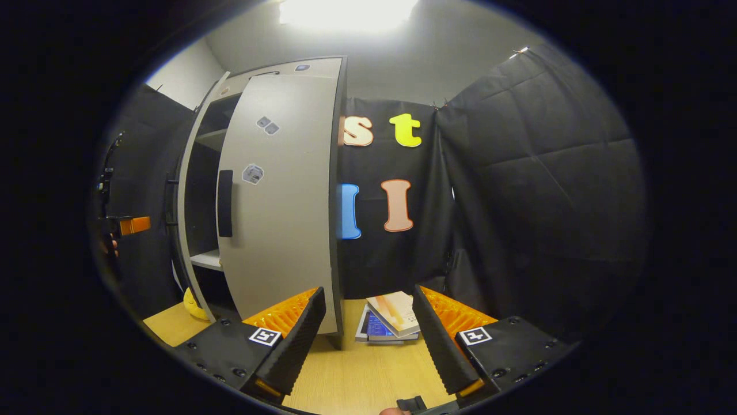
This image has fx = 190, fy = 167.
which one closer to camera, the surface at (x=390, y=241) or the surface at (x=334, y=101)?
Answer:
The surface at (x=334, y=101)
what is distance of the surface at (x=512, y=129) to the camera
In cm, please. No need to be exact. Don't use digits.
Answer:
Forty-nine centimetres
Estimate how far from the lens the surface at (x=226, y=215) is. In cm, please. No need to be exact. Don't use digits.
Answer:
Twenty-seven centimetres
